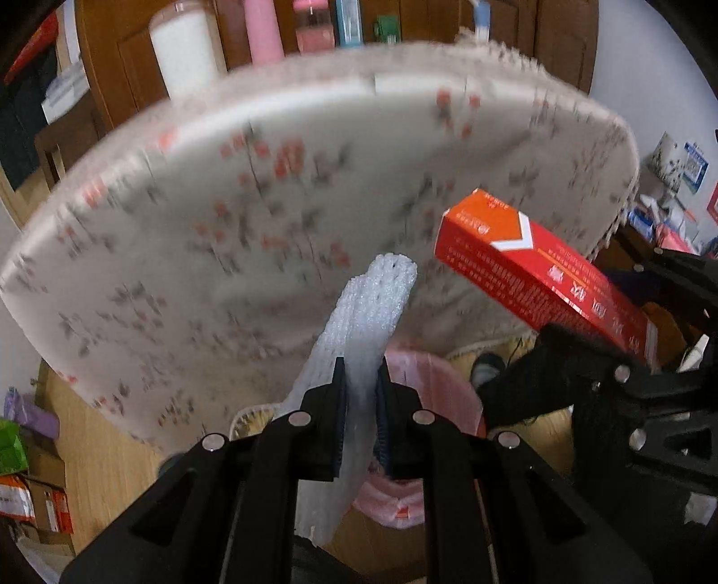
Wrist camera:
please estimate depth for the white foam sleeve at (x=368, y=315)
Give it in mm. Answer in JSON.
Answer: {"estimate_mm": 106}
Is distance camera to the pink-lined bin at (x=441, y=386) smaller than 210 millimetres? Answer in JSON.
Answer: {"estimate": false}
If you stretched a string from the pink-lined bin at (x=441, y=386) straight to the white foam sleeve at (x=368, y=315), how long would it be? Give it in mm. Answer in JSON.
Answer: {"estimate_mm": 454}
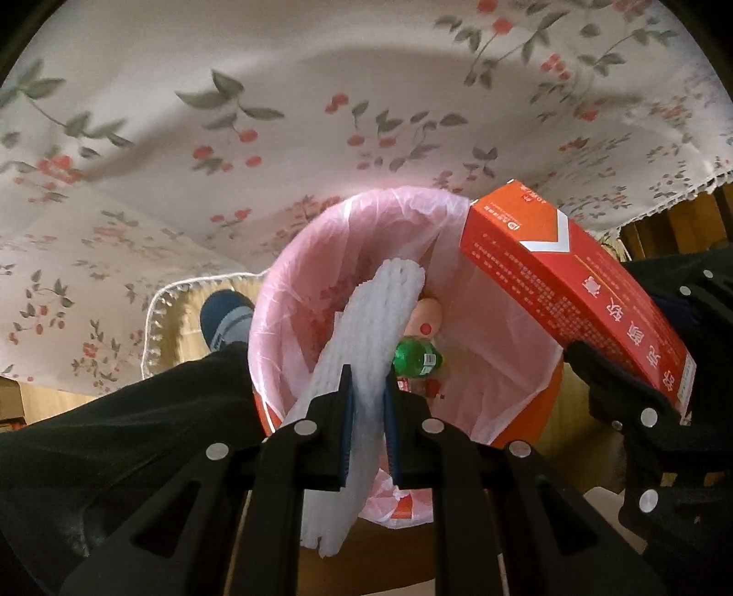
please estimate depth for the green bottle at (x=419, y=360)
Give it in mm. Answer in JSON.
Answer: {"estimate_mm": 409}
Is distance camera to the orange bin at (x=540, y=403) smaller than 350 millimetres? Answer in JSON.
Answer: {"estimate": true}
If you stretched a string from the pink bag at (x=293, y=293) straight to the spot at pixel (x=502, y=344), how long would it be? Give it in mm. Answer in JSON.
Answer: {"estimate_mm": 234}
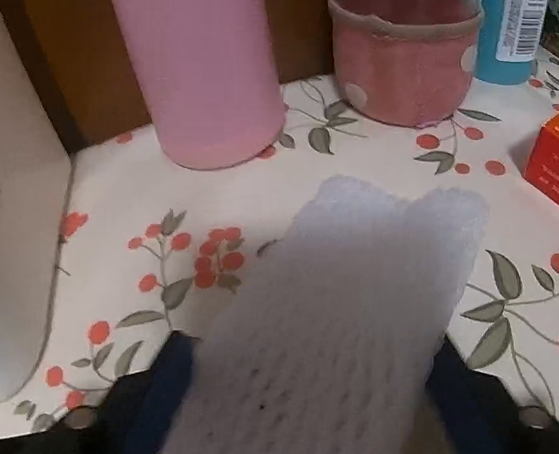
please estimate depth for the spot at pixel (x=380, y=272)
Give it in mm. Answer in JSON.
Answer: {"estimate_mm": 132}
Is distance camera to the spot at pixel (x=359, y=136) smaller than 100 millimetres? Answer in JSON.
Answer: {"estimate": false}
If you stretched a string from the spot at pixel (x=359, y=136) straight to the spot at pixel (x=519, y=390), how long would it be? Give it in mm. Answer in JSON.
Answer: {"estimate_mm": 132}
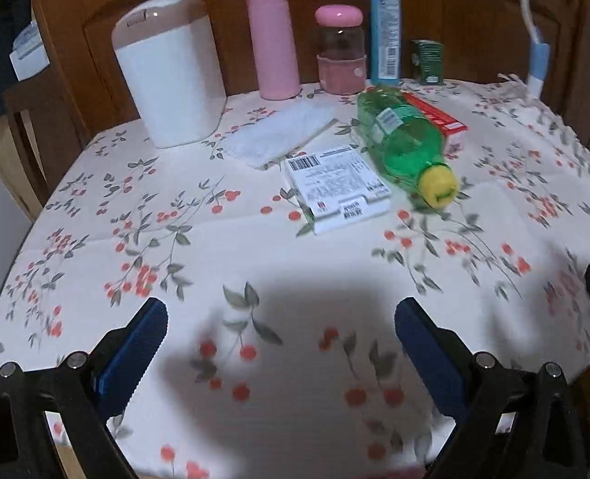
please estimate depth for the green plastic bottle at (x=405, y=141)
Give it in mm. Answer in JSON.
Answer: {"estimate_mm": 208}
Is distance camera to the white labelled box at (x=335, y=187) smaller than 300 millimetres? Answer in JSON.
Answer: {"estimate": true}
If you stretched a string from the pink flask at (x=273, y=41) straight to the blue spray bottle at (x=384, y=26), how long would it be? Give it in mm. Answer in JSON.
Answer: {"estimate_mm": 166}
